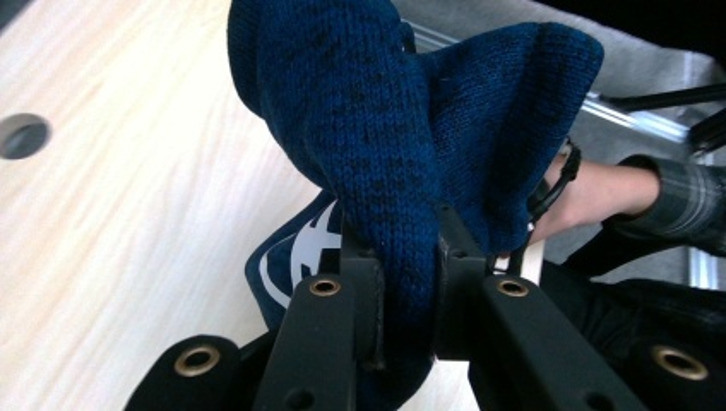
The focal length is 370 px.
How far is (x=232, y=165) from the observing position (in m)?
0.364

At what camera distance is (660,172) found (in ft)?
1.121

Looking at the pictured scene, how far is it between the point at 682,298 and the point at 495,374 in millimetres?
538

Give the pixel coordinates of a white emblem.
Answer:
[305, 249]

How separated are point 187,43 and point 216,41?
0.101 feet

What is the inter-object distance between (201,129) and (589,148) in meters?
1.411

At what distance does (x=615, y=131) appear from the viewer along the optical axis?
1401 millimetres

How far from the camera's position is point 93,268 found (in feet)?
1.028

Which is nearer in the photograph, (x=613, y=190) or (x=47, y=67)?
(x=613, y=190)

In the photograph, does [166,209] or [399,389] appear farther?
[166,209]

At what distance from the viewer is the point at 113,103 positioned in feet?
1.216

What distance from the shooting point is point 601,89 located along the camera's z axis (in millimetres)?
1501

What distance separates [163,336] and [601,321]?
486mm

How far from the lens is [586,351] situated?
55 mm

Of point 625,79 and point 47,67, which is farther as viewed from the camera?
point 625,79

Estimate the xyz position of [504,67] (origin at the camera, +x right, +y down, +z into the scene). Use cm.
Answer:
(4.2, -4.0, 10.9)

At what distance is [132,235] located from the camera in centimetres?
32.7

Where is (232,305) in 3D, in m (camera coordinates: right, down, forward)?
(-0.111, 0.087, 0.318)
